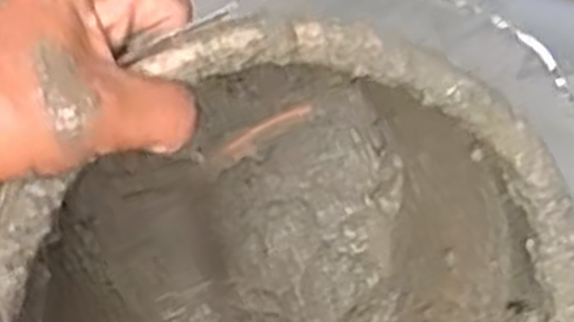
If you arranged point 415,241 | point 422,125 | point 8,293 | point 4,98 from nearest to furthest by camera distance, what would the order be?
1. point 4,98
2. point 8,293
3. point 422,125
4. point 415,241

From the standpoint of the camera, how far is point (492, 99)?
37.4cm

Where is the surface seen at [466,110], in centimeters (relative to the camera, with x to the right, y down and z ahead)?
(6.7, -1.9, 36.9)

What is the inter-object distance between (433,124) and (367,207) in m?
0.109

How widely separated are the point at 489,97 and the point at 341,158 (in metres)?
0.203

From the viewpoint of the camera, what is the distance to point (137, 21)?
1.107 feet

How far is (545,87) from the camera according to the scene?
4.916 feet

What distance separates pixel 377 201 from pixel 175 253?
0.120 meters

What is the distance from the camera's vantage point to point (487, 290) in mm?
480

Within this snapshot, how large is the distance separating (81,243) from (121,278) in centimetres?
3.1

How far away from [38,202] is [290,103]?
242 millimetres

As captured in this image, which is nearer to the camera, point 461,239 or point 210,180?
point 461,239

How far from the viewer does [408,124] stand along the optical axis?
0.498 m

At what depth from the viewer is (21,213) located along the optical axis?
34.6 centimetres

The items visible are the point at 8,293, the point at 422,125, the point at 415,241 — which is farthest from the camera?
the point at 415,241

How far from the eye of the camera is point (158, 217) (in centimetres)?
55.7

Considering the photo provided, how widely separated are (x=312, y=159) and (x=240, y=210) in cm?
5.0

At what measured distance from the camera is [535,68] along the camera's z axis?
1.465m

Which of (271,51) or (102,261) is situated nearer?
(271,51)

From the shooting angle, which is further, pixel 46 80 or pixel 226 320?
pixel 226 320

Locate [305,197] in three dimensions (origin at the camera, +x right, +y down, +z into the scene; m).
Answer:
(0.011, 0.021, 0.579)

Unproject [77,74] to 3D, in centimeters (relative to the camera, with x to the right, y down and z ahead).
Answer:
(-6.6, -2.7, 31.8)

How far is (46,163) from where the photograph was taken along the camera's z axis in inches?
12.65
